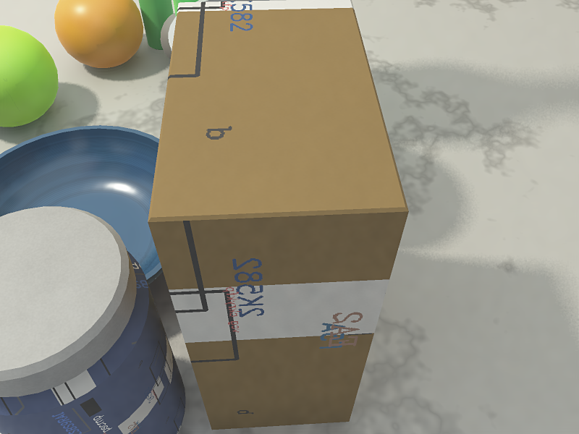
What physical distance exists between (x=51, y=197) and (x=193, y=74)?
7.95 inches

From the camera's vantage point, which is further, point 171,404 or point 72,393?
point 171,404

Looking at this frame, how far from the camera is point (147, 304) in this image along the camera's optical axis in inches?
7.00

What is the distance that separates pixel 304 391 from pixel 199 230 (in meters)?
0.111

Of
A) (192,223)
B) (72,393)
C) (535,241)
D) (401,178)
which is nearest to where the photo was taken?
(192,223)

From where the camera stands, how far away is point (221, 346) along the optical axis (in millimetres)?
180

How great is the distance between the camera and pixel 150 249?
30.3cm

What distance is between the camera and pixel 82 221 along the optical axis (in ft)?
0.574

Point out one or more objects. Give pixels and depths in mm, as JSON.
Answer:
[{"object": "box", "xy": [275, 207], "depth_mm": 130}]

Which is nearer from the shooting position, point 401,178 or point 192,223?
point 192,223

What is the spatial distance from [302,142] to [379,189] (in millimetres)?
26

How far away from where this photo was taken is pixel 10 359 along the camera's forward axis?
14.4 cm

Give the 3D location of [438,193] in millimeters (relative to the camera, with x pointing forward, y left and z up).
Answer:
(340, -95, 15)

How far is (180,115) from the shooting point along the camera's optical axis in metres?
0.151

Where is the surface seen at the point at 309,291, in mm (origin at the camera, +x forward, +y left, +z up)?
(156, -6, -22)

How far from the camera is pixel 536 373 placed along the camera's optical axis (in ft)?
0.863

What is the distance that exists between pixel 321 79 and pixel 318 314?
7.3 centimetres

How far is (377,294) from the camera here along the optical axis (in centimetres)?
16.0
